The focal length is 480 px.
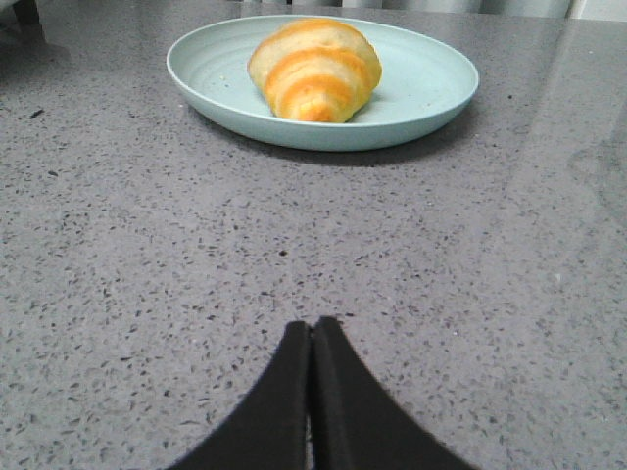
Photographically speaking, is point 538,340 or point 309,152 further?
point 309,152

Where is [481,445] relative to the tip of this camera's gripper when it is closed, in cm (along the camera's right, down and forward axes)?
(4.8, 3.3, 2.6)

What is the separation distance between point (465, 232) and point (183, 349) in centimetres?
13.5

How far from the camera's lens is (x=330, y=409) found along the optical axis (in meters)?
0.076

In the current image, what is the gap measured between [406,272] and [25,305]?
0.476 feet

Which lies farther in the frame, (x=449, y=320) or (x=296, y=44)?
(x=296, y=44)

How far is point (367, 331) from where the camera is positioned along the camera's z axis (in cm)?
17.5

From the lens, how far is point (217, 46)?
0.366 meters

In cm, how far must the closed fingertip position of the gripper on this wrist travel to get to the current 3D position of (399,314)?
7.1

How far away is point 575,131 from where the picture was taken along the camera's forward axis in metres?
0.317

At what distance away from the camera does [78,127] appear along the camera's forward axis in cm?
28.3

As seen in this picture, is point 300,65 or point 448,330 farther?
point 300,65

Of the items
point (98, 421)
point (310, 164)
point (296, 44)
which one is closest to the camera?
point (98, 421)

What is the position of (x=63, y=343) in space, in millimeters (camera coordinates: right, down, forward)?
(-86, 40, 163)

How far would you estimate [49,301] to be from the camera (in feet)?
0.581

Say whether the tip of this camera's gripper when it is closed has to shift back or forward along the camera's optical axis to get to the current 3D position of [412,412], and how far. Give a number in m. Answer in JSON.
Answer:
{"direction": "forward", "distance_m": 0.033}

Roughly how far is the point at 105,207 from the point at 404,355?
150 millimetres

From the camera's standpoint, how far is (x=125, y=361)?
0.158 m

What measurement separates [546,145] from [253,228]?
0.642ft

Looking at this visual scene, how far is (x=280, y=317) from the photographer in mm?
177

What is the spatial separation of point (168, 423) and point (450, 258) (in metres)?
0.129

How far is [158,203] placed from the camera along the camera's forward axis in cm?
22.9

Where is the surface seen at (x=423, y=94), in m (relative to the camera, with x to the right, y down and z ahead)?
(0.075, -0.092, 0.341)

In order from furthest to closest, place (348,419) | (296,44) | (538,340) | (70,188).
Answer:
1. (296,44)
2. (70,188)
3. (538,340)
4. (348,419)

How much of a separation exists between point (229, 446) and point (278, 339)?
0.104m

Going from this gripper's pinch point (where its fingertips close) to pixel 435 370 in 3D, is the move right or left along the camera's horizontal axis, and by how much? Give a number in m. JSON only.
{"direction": "right", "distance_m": 0.039}

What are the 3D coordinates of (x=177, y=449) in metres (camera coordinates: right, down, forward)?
(-0.039, 0.064, 0.137)
